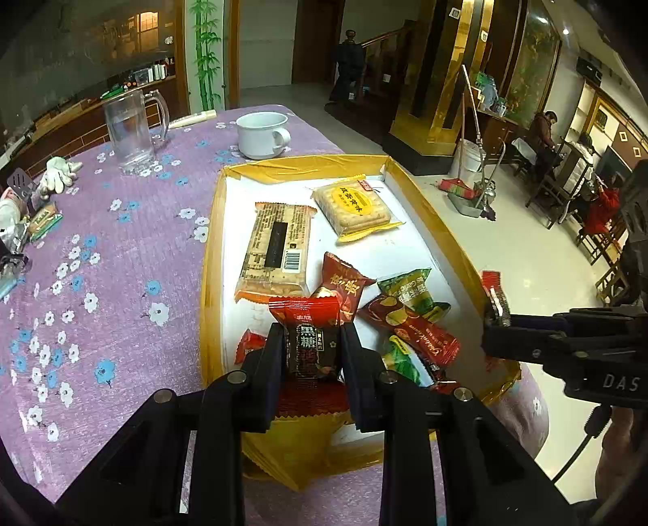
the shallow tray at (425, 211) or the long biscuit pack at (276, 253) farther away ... the shallow tray
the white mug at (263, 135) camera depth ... 343 millimeters
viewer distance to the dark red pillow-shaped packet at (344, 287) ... 196 millimeters
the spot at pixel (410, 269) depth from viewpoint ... 246 millimeters
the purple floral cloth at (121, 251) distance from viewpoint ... 242 millimeters
